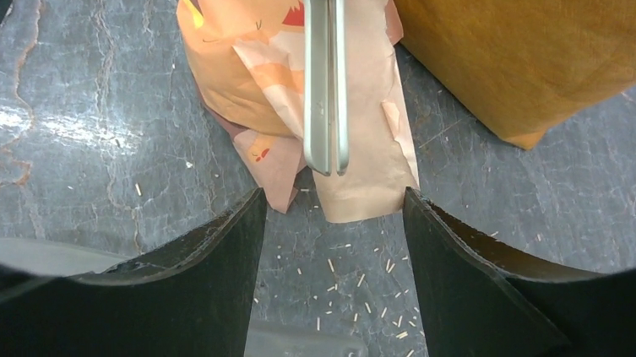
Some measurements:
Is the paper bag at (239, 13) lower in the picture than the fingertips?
No
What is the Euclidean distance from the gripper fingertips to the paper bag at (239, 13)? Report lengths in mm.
Approximately 115 millimetres
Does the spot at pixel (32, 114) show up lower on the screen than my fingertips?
No
